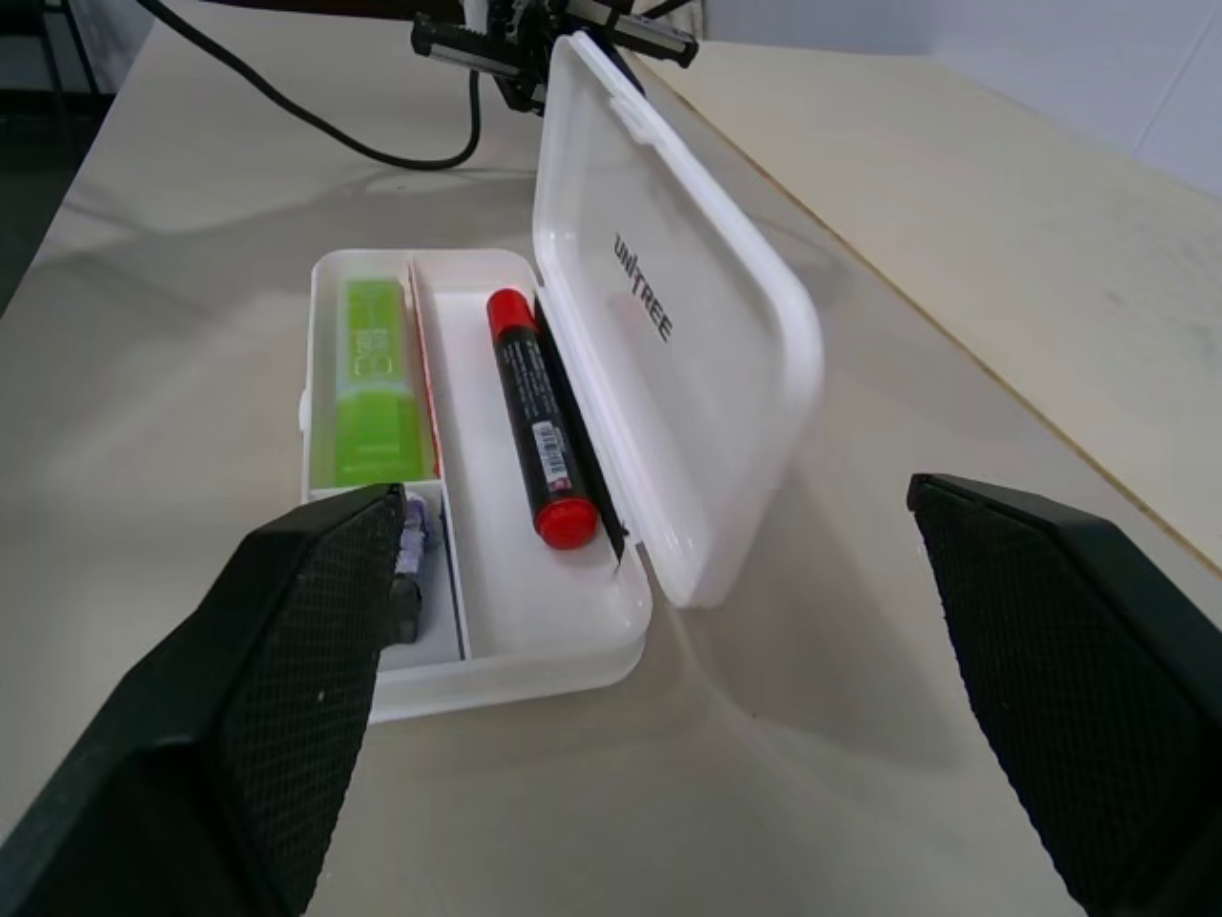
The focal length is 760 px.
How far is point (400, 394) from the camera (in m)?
0.233
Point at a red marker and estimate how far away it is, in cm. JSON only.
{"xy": [566, 516], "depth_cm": 20.2}
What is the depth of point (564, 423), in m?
0.228
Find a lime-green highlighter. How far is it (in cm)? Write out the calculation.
Position in the image: (375, 400)
Edge pixels: (337, 382), (409, 382)
Apparent size = 409 − 337 = 72 px
Actual size ≈ 2.2 cm
Depth = focal length × actual size ÷ apparent size = 760 × 2.2 ÷ 72 = 23.2 cm
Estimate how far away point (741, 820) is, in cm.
16.8
